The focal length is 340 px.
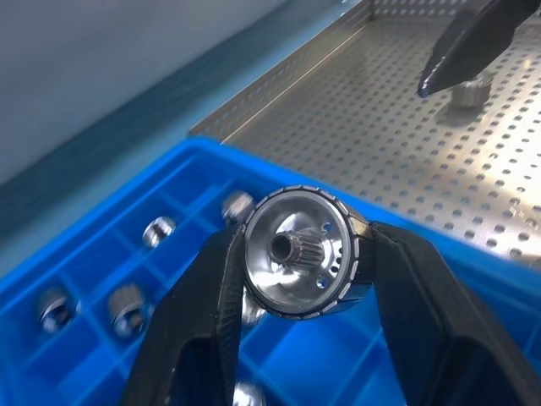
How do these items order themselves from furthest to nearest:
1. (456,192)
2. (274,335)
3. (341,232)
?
(456,192)
(274,335)
(341,232)

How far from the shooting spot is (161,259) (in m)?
0.267

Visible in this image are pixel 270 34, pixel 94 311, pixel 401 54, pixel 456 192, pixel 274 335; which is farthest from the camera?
pixel 270 34

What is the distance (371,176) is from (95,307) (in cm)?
25.4

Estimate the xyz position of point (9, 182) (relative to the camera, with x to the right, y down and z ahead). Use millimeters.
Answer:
(-388, -35, 485)

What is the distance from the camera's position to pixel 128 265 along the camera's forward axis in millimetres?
281

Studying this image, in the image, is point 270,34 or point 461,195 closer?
point 461,195

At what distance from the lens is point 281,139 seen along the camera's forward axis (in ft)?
1.284

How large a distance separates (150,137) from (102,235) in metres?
0.228

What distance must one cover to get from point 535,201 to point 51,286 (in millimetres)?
383

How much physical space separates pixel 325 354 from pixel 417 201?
0.487 feet

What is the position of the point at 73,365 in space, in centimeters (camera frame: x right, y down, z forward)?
(-14.0, 11.4, 23.2)

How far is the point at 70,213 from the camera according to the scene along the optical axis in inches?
15.65

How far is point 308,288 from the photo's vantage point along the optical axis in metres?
0.094

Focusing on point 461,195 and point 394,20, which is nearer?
point 461,195

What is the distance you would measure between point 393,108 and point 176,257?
282 millimetres

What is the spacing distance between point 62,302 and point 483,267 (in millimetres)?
290

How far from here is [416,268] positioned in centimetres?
7.3

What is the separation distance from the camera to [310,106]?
1.385 ft

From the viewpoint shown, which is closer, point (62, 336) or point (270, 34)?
point (62, 336)

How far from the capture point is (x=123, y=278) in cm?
25.3

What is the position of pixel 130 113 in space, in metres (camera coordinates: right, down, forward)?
(-0.231, -0.152, 0.543)

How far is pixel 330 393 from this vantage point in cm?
18.4
